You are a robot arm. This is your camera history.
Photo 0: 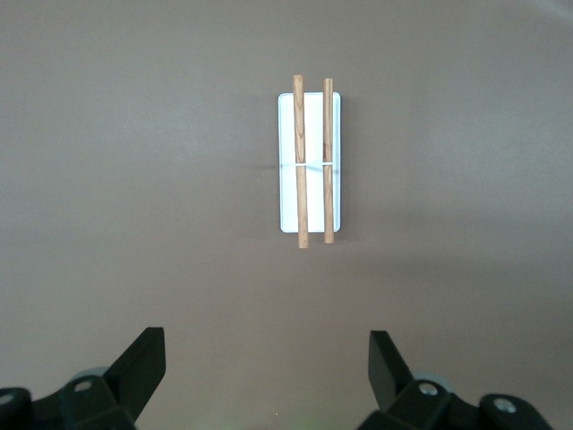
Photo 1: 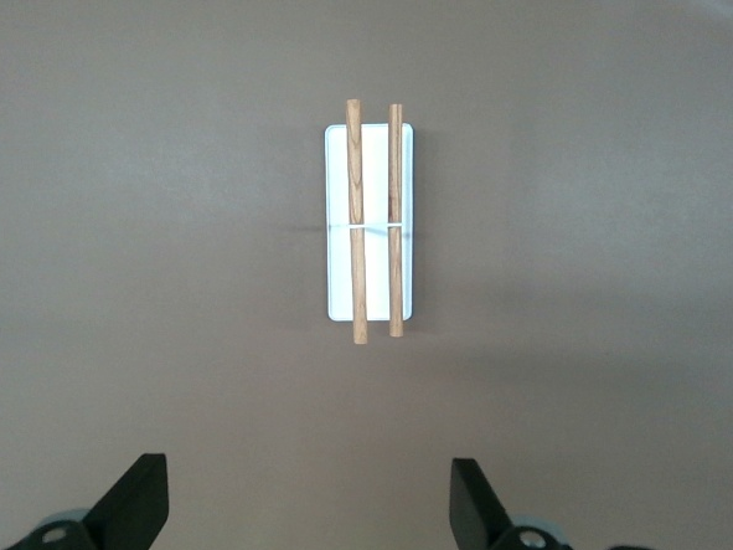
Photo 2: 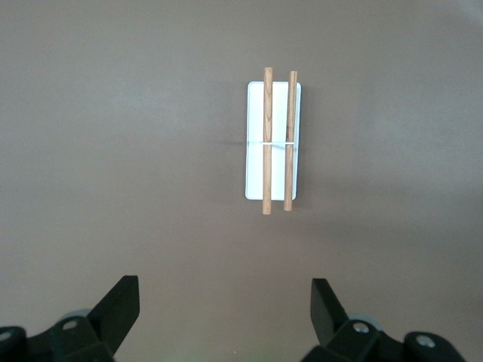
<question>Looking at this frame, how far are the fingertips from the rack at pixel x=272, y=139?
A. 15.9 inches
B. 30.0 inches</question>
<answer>A</answer>
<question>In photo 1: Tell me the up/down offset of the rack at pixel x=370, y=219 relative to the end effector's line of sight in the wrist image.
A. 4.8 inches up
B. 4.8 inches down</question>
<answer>A</answer>
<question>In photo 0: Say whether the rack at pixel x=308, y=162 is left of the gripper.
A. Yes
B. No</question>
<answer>B</answer>
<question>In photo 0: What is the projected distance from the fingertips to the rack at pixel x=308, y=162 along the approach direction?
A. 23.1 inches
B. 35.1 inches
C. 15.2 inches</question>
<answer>C</answer>
